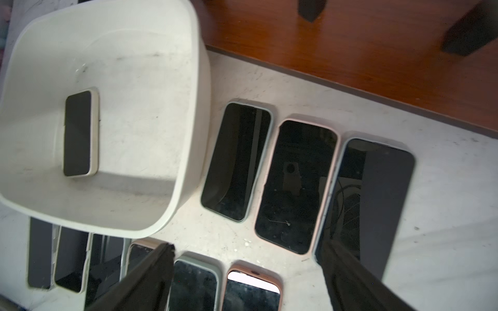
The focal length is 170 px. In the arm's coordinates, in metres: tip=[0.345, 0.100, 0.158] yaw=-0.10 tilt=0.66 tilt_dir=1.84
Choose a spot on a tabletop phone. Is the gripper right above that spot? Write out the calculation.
Tabletop phone: at (253, 291)
Spot straight below the gripper: (275, 210)
Offset right in the picture ≈ -0.030 m
Offset up in the picture ≈ -0.095 m
Picture right, in the arm's axes = (cos(yaw), sin(yaw)) = (cos(-0.10), sin(-0.10)) = (0.995, -0.100)
Picture up, in the arm's axes = (-sin(yaw), cos(yaw)) = (0.100, 0.995)
Move = offset right × picture right + offset up × picture up = -0.030 × (0.995, -0.100) + (-0.095) × (0.100, 0.995) = (-0.039, -0.092) m
Target = tip + move = (0.345, 0.100) + (-0.039, -0.092) = (0.306, 0.008) m
Distance to move = √((-0.039)² + (-0.092)²) = 0.100 m
Lined up (within 0.02 m)? 0.100 ≥ 0.02, so no
